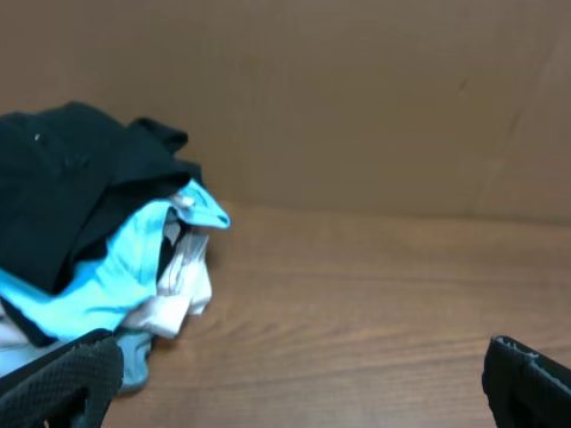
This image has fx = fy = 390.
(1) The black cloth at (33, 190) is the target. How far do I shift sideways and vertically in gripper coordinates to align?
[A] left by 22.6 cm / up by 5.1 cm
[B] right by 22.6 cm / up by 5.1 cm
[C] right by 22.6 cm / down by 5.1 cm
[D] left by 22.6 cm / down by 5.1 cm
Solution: D
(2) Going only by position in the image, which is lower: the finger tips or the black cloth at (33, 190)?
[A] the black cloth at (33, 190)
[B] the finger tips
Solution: B
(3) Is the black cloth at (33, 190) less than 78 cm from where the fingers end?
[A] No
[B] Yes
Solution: B
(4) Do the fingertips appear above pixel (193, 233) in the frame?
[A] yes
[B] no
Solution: B
